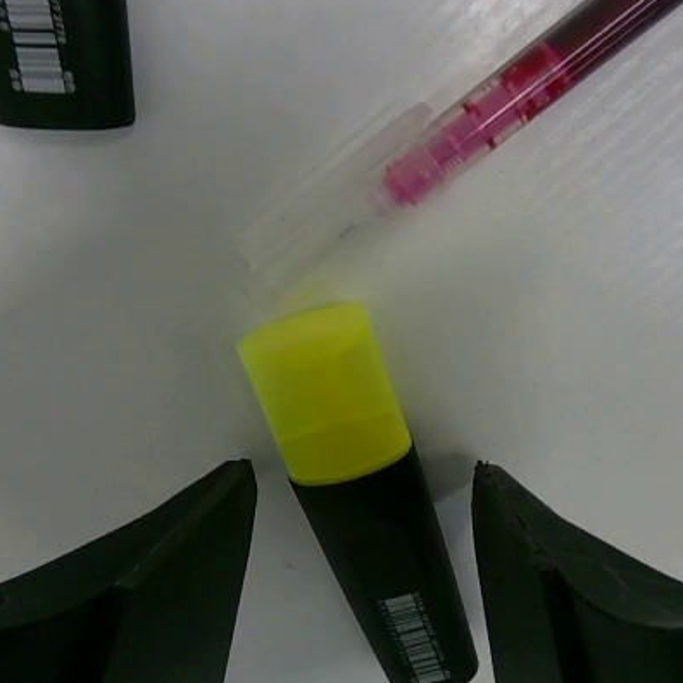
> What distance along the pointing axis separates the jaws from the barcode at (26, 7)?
About 1.1 inches
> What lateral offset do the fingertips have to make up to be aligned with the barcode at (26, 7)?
Left 1.9 inches
